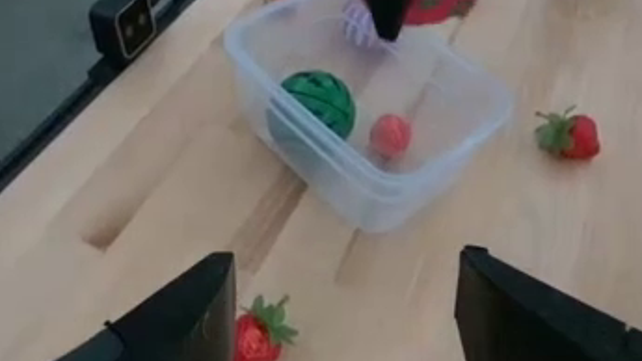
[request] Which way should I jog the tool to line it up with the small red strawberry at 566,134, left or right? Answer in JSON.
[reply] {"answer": "right"}
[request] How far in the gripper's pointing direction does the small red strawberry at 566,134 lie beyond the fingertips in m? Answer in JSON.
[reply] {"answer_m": 0.329}
